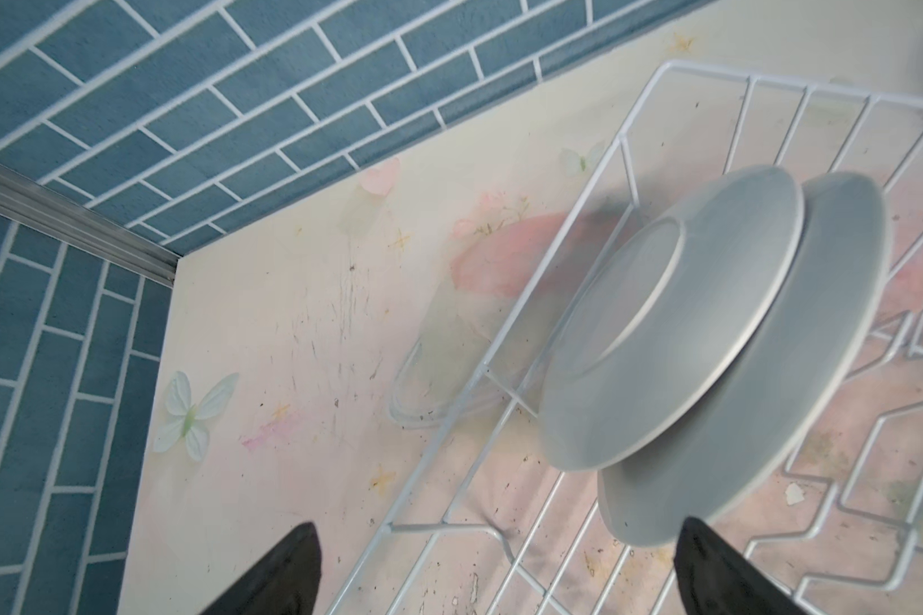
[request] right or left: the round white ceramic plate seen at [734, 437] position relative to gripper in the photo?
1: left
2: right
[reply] 2
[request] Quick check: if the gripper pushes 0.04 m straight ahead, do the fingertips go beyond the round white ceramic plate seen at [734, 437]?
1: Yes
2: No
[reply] 1
